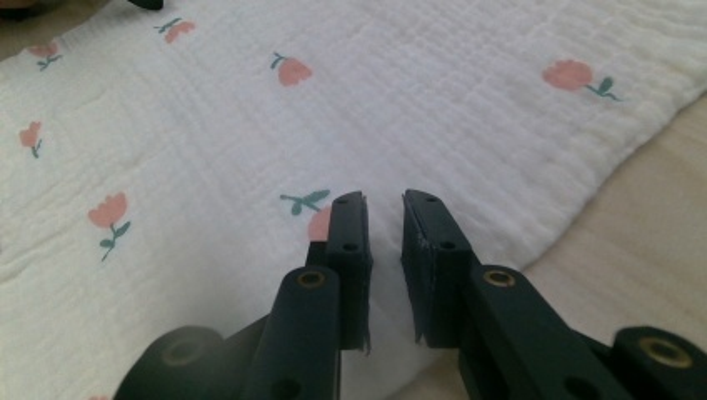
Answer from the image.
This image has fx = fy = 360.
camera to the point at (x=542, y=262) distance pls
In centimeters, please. It's roughly 10.2 centimeters from the lens.
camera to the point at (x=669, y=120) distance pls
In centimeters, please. It's roughly 11.3 centimeters from the lens.
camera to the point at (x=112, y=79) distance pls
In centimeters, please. It's roughly 18.9 centimeters from the lens.
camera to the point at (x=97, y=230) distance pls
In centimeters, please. It's roughly 13.6 centimeters from the lens.
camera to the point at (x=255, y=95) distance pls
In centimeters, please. It's roughly 15.9 centimeters from the lens.
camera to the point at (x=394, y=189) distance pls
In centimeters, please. It's roughly 10.8 centimeters from the lens.
